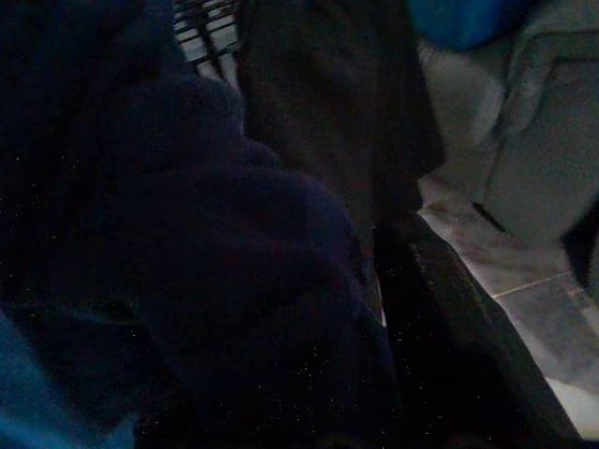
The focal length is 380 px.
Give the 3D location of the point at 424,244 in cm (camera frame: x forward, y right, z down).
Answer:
(7.4, 2.4, 0.5)

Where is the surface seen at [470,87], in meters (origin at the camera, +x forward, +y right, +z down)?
(0.686, 0.309, -0.238)

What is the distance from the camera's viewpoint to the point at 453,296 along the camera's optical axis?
0.064m

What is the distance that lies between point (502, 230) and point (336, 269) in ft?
2.999

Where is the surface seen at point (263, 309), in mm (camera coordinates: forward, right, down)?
(61, -6, 15)

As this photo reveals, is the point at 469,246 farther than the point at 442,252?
Yes

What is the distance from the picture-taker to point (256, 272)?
6.2cm

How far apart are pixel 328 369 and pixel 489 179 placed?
861 millimetres

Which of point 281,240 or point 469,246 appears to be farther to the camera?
point 469,246

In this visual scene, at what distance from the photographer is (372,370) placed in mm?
66

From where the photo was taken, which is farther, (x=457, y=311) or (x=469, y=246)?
(x=469, y=246)

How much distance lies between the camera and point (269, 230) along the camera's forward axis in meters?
0.066

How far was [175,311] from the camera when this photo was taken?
2.38 inches

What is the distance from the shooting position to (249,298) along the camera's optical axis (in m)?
0.061

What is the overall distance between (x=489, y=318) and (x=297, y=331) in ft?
0.102

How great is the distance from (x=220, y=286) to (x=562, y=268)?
908 millimetres

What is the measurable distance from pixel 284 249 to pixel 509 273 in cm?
86.0

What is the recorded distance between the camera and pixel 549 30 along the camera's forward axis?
53.6cm

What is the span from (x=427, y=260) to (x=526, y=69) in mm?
664

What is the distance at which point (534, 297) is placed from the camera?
2.467ft

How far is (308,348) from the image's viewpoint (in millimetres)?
61
